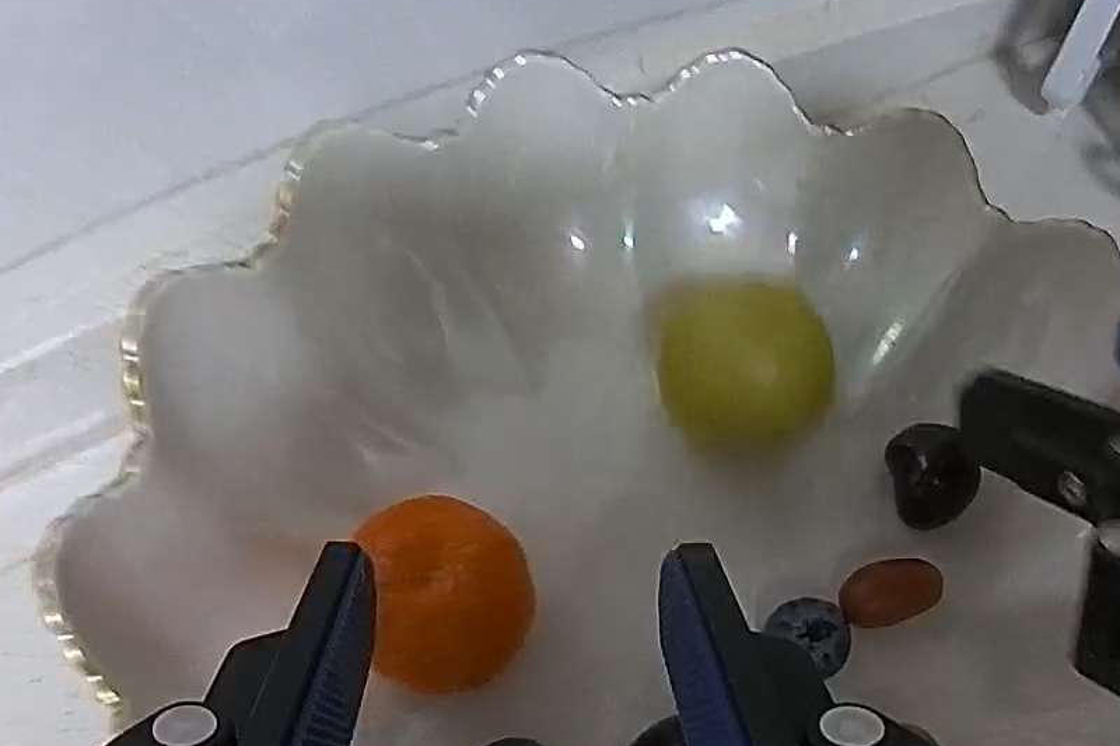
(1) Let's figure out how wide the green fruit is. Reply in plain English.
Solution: The width across the green fruit works out to 0.048 meters.
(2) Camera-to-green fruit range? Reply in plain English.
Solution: Looking through the camera, the green fruit is about 0.214 meters away.
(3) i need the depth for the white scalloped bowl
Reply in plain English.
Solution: Relative to the camera, the white scalloped bowl sits at a depth of 0.237 meters.
